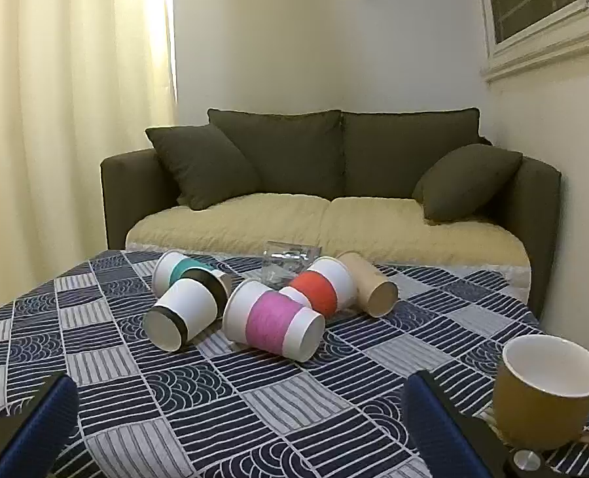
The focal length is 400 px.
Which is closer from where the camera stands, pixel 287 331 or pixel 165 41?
pixel 287 331

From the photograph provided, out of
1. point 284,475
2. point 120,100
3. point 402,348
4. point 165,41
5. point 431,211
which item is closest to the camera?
point 284,475

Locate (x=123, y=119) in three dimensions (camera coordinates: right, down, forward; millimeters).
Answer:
(-689, -504, 1501)

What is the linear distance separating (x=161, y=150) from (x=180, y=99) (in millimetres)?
596

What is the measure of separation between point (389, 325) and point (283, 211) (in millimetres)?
778

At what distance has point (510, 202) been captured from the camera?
1.032m

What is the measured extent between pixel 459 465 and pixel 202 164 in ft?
4.246

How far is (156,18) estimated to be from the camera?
163.9 cm

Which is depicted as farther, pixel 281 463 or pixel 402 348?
pixel 402 348

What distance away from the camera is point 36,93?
3.323 ft

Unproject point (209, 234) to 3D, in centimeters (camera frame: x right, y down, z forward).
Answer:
(-23.6, -1.4, 110.1)

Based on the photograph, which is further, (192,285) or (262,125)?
(262,125)

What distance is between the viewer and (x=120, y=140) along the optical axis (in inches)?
58.37

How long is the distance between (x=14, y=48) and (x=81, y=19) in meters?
0.365

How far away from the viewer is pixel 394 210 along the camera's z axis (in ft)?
3.982

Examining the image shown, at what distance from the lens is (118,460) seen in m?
0.266

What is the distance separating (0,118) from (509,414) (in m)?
1.279

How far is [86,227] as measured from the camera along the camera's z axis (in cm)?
130.8

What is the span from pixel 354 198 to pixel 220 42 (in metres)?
0.920

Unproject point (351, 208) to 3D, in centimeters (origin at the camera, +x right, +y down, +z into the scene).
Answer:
(18.3, -9.9, 128.7)

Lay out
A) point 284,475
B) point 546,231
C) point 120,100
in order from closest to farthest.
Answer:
point 284,475, point 546,231, point 120,100

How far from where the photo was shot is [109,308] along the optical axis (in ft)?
1.726

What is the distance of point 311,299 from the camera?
1.523 feet
